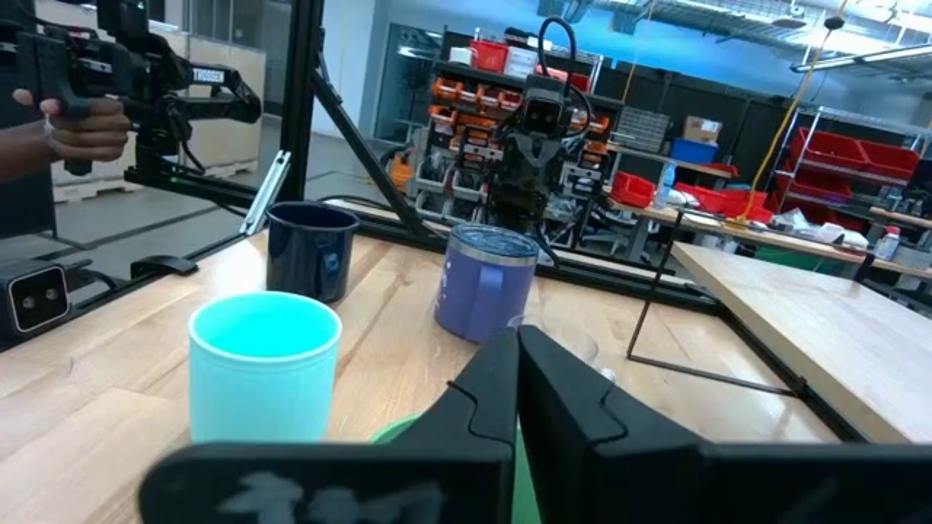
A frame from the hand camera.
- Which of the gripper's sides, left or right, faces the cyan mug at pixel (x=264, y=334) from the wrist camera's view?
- Left.
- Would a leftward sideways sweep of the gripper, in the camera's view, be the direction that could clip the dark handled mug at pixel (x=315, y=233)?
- Yes.
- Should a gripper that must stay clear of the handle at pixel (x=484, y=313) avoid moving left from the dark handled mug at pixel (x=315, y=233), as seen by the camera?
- No.
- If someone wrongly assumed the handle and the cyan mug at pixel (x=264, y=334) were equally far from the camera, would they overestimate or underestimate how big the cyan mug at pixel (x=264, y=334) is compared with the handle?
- Overestimate.
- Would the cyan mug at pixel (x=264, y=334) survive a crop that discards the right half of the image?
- Yes.
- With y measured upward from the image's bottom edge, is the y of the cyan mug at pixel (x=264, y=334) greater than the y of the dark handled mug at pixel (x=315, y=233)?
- No.
